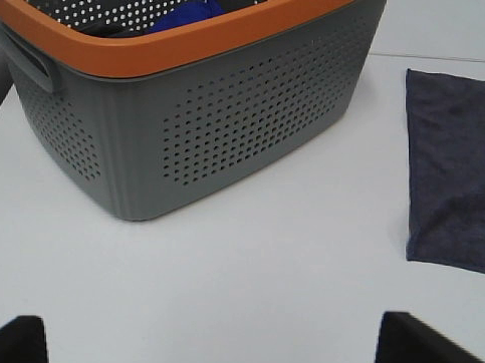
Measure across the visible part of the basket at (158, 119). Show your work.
Real size ≈ 35.2 cm
Edge pixels: (24, 109), (345, 109)
Size in pixels = 345 - 24 = 321 px
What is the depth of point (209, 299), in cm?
42.0
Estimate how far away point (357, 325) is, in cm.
40.9
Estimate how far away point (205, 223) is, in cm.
47.8
